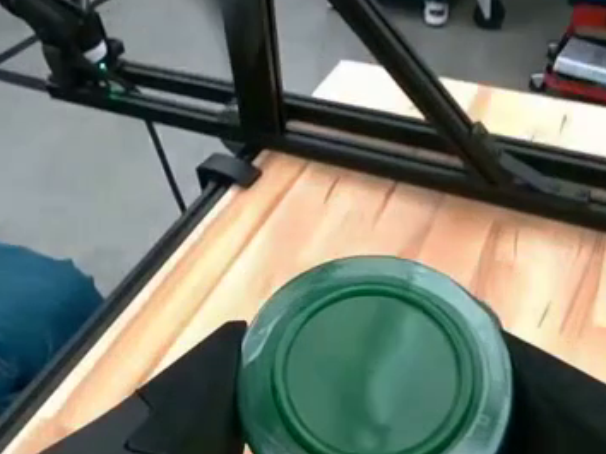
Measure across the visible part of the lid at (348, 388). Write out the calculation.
True size ≈ 4.1 cm
Edge pixels: (238, 388), (509, 388)
Size in the image = 509 − 238 = 271 px
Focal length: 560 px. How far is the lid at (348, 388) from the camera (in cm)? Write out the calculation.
Distance from the camera = focal length × true size ÷ size in the image = 560 × 4.1 ÷ 271 = 8.5 cm
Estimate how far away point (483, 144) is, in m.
0.445
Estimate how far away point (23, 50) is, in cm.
236.7
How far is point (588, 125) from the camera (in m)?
0.543
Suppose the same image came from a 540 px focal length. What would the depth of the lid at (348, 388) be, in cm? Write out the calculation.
Distance from the camera = focal length × true size ÷ size in the image = 540 × 4.1 ÷ 271 = 8.2 cm
